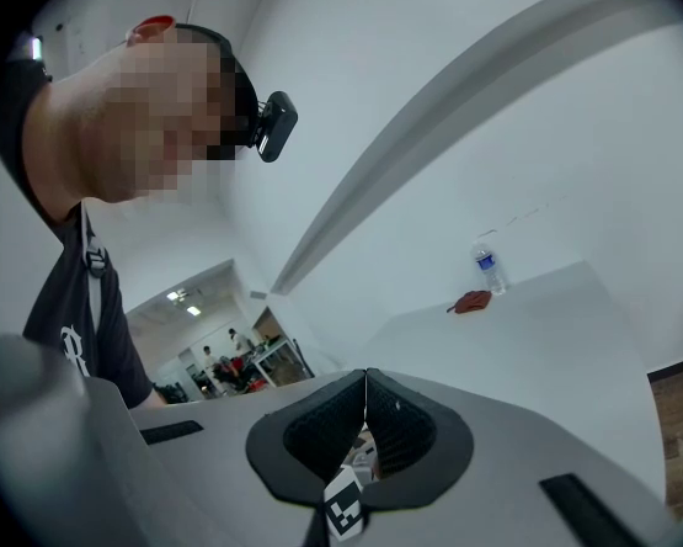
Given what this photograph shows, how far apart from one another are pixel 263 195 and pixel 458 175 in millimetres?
1137

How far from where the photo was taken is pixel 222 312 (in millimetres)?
4197

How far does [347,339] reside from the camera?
1537 millimetres

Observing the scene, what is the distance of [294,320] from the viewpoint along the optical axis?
212.6 centimetres

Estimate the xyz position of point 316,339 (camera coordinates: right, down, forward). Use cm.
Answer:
(-29.3, 76.2, 209.2)

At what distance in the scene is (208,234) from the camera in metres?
1.910

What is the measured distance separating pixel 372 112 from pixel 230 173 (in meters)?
1.542

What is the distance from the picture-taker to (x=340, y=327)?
151.6 cm

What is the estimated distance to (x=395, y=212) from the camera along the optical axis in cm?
72.1

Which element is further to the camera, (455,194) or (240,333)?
(240,333)

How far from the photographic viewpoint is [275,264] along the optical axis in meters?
1.528

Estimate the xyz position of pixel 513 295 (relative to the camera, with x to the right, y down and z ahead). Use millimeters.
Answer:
(556, 68, 457)

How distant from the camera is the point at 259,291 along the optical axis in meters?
2.009

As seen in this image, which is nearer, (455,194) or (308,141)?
(455,194)

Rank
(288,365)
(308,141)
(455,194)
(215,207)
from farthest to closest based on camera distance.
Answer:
1. (288,365)
2. (215,207)
3. (308,141)
4. (455,194)

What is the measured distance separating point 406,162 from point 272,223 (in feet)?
3.150

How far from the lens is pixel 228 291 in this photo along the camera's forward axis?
14.535 ft

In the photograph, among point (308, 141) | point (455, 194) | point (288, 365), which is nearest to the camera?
point (455, 194)

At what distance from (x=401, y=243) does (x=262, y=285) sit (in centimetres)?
174.1

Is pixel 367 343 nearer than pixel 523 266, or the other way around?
pixel 523 266

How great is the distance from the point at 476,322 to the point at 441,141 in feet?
1.974

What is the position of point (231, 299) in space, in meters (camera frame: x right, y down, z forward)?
(-2.788, 0.654, 4.410)

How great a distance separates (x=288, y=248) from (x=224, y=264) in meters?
1.250
